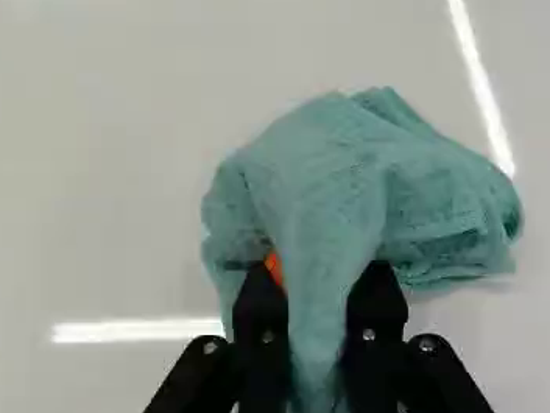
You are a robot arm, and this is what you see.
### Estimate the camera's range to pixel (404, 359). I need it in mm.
120 mm

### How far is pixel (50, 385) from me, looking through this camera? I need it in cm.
20.9 cm

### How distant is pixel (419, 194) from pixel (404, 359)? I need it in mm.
75 mm

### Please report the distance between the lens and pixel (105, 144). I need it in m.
0.279 m

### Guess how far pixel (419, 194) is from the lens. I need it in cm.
16.4 cm

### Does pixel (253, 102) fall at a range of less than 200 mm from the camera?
No

